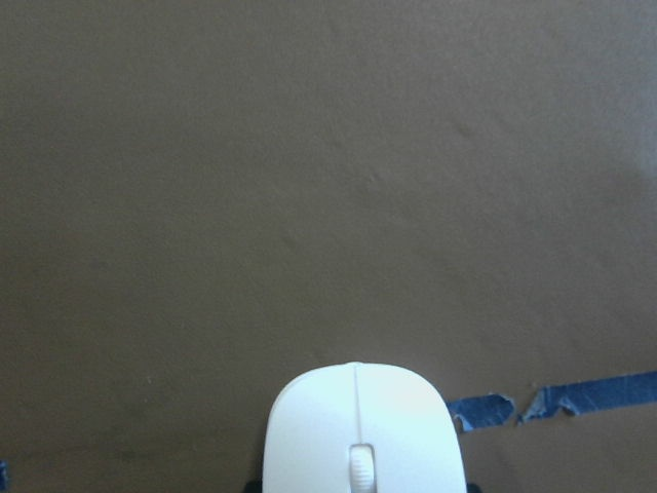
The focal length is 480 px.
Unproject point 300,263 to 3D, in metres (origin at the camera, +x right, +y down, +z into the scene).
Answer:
(-0.009, 0.005, 0.156)

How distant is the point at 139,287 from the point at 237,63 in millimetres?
81

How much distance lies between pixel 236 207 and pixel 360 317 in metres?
0.054

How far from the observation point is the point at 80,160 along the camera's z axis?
15.8 cm

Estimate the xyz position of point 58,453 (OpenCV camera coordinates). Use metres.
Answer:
(-0.088, 0.066, 0.154)

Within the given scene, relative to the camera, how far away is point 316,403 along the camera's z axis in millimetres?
136

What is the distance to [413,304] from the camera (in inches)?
6.11

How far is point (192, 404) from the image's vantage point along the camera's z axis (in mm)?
155

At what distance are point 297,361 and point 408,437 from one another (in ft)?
0.138

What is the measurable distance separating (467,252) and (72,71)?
0.144m

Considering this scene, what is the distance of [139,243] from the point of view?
157 millimetres

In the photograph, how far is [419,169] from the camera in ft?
0.515

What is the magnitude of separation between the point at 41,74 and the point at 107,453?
12.7 centimetres

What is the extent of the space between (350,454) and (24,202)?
13.2 cm

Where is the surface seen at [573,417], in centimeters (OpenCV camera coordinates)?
(7.9, 5.4, 15.3)

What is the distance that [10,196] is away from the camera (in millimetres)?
158

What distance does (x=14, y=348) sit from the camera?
15.6cm

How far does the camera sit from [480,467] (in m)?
0.153
